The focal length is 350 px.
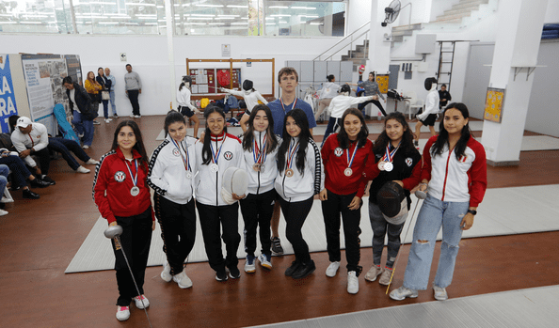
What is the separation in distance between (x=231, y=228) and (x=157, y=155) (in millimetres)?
857

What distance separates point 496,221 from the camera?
4.49 meters

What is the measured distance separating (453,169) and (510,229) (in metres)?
2.29

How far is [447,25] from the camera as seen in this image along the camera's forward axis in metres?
12.4

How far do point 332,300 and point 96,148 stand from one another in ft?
23.7

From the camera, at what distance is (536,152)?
7.97 meters

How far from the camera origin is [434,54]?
12529mm

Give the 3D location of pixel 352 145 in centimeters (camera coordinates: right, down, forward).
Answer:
(60, -16, 291)

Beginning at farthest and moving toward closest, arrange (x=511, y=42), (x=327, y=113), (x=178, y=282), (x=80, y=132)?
(x=327, y=113), (x=80, y=132), (x=511, y=42), (x=178, y=282)

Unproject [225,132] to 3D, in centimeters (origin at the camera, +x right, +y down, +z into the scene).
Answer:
(-45, -26, 294)

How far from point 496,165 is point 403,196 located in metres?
5.30

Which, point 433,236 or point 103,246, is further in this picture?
point 103,246

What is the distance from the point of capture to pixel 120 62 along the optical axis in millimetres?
12456

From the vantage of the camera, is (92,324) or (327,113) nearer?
(92,324)

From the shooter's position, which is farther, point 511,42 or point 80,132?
point 80,132

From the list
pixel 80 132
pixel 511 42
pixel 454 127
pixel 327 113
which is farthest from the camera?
pixel 327 113

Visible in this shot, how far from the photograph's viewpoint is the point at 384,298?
3.04m

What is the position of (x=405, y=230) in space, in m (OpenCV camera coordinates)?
(1.52, 0.81, 4.31)

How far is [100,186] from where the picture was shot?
256cm

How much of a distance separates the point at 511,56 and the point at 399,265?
5.00 meters

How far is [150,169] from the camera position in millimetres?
2722

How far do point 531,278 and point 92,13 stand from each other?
45.9ft

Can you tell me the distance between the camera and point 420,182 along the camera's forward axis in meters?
2.90
